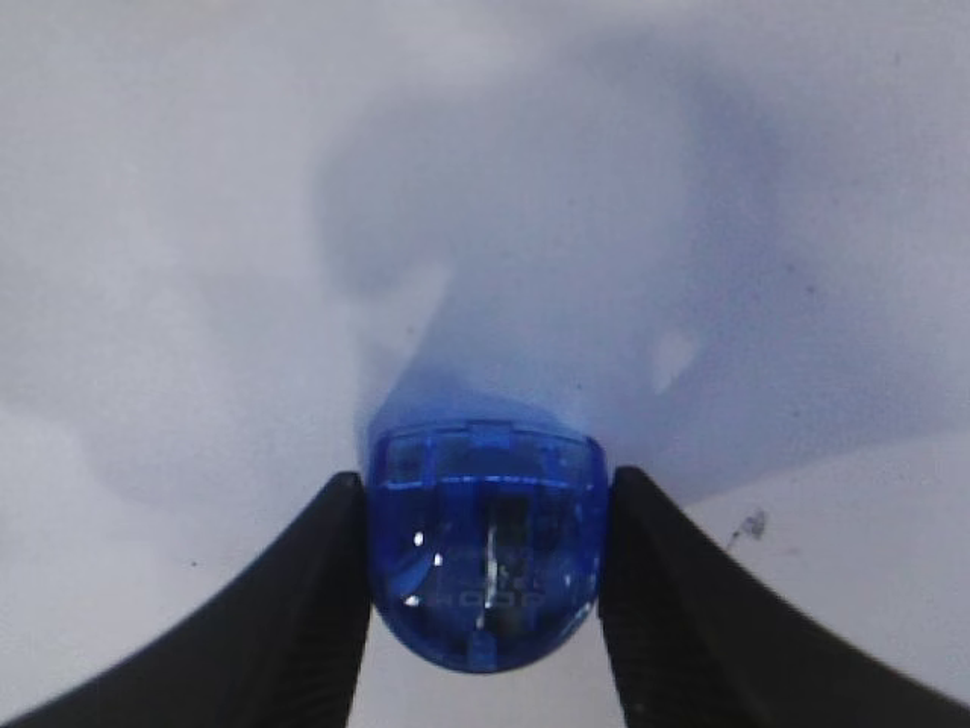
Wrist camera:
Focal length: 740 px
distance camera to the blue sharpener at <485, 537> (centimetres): 11.0
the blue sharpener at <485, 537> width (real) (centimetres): 3.5
